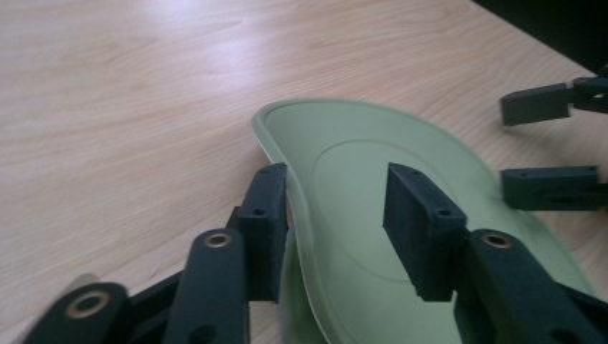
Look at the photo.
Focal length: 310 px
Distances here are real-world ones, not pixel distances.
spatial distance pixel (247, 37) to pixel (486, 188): 20 centimeters.
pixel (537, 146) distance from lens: 24 centimeters.
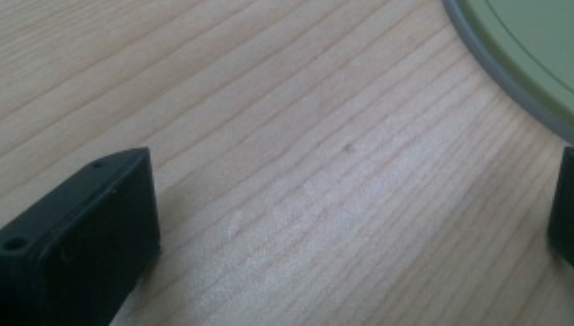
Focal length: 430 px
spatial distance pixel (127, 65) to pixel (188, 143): 3 centimeters.
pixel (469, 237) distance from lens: 10 centimeters.
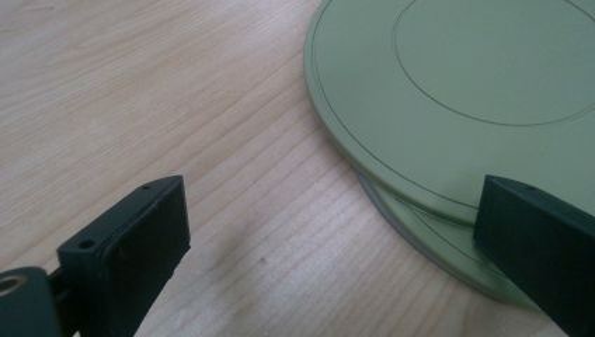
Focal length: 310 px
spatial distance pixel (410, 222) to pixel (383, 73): 6 centimeters.
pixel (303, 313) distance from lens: 10 centimeters.
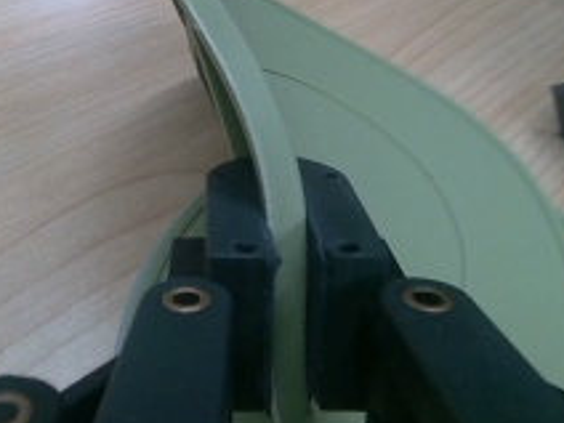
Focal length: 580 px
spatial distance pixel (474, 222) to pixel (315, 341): 11 centimeters.
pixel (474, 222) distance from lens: 18 centimeters.
